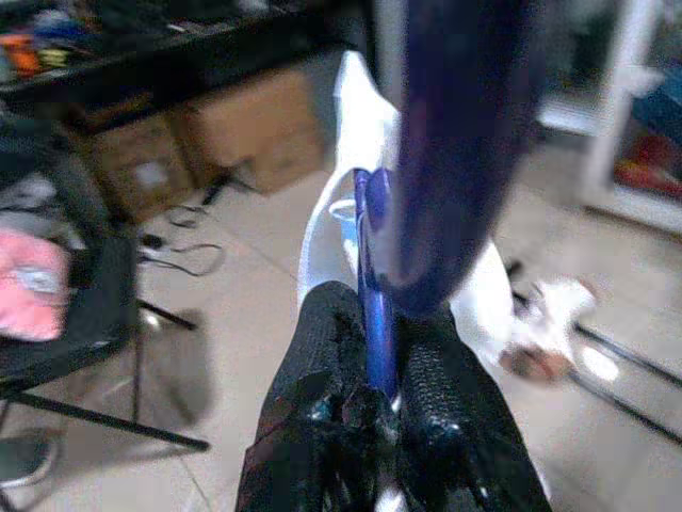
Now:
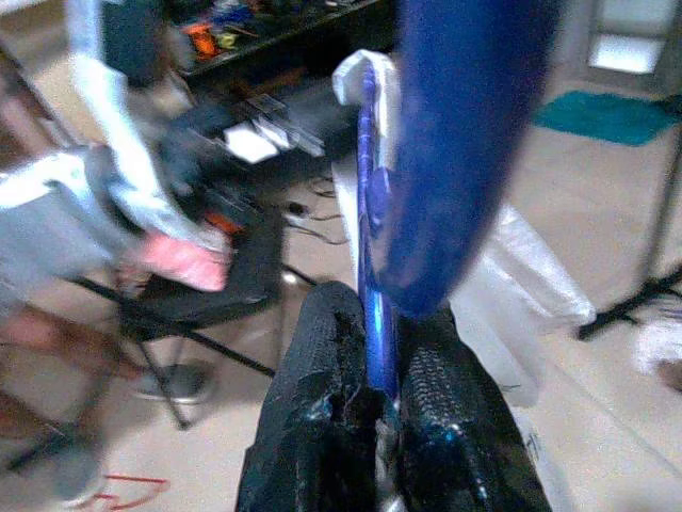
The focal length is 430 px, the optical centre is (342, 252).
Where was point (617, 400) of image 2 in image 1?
hidden
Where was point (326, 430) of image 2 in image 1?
on the gripper
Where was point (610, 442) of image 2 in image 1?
hidden
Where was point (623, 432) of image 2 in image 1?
hidden
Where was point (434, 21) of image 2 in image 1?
on the gripper
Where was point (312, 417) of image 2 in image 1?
on the gripper
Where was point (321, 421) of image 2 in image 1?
on the gripper
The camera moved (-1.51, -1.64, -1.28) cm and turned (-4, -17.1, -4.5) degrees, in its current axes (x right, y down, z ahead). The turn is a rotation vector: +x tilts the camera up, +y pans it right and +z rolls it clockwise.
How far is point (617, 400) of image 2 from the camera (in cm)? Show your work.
Same point in image 1: hidden, so can't triangulate
Depth by eye ≈ 88.6 cm
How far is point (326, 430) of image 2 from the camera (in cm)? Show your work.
Same point in image 1: it moves with the camera, so can't triangulate
Depth by eye ≈ 5.8 cm
